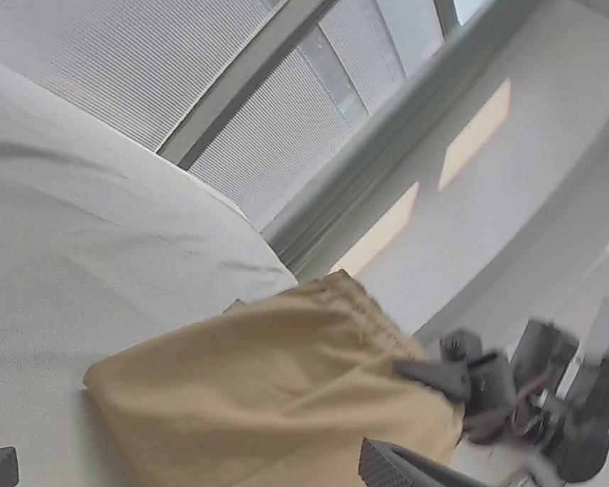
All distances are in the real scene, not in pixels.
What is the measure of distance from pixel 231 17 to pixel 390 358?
1.437 m

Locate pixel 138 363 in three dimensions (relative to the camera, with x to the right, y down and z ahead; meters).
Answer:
(-0.124, 0.094, 0.255)

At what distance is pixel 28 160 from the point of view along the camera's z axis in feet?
1.550

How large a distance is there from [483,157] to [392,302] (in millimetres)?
983

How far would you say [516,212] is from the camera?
198.9 centimetres

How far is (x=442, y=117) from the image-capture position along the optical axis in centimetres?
223.7

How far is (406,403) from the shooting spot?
25.0 cm

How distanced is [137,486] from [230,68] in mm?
1515

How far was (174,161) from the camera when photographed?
56.27 inches

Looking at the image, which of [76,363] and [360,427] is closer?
[360,427]

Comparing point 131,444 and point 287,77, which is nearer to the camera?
point 131,444

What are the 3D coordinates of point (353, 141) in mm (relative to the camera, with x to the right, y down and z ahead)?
(267, -530, 1974)

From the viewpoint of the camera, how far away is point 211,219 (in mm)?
1119

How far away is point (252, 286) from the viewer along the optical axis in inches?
35.94

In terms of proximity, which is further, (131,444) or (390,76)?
(390,76)

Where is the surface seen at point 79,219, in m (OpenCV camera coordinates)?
(-0.327, -0.041, 0.475)

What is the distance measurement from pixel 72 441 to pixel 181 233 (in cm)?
61.0

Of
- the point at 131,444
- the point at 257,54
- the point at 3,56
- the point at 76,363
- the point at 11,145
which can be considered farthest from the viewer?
the point at 257,54

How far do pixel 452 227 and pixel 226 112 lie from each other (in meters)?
1.389

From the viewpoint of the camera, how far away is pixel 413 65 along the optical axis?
203.4 cm

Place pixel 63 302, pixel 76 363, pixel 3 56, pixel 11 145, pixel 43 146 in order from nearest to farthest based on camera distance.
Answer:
pixel 76 363, pixel 63 302, pixel 11 145, pixel 43 146, pixel 3 56

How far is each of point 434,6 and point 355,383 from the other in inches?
88.71

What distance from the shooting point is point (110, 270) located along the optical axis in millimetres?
449
